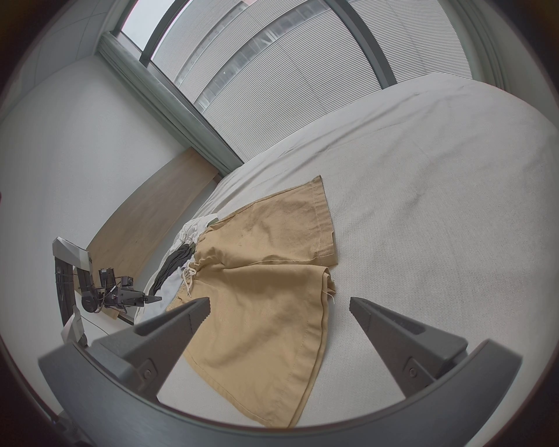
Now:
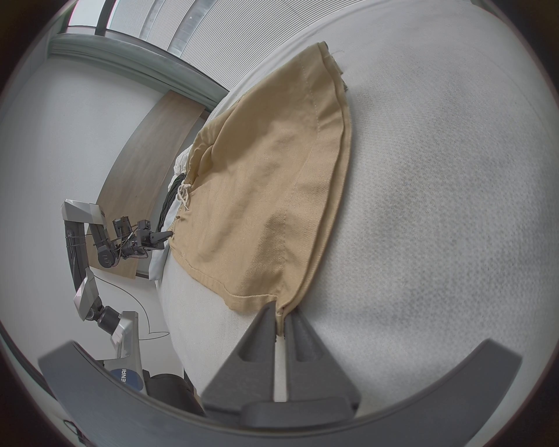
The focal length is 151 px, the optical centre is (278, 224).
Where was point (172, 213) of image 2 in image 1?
[172, 283]
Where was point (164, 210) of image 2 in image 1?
[163, 275]
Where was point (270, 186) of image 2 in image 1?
[271, 350]
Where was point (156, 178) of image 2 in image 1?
[159, 230]
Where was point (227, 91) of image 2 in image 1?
[241, 162]
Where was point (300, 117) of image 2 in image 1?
[297, 315]
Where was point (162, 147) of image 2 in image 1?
[172, 201]
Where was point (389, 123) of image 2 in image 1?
[346, 349]
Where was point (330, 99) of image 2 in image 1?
[317, 321]
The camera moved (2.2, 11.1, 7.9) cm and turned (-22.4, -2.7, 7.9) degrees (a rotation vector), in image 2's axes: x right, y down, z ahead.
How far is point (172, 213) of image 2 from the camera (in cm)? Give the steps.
Same point in image 1: (172, 283)
Lens distortion: too large to triangulate
Estimated depth ≈ 47.2 cm
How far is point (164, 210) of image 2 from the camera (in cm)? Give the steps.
Same point in image 1: (163, 275)
Lens distortion: too large to triangulate
Estimated depth ≈ 51.0 cm
